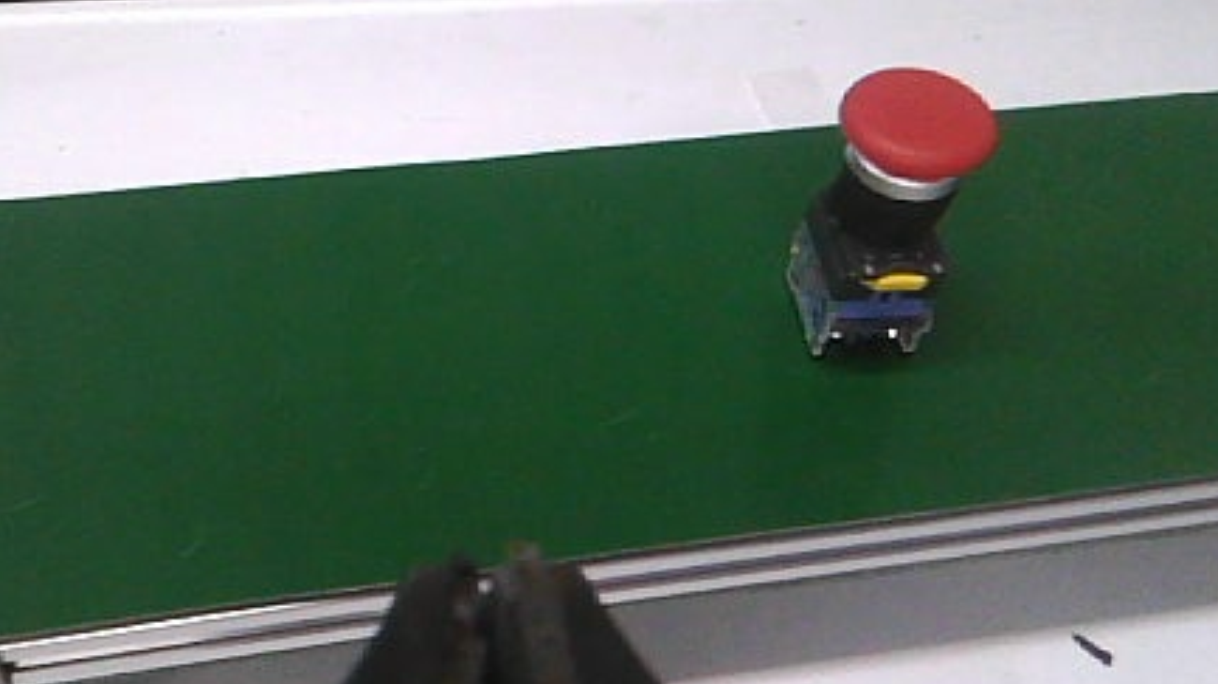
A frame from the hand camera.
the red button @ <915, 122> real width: 35 millimeters
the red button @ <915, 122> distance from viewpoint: 330 millimeters
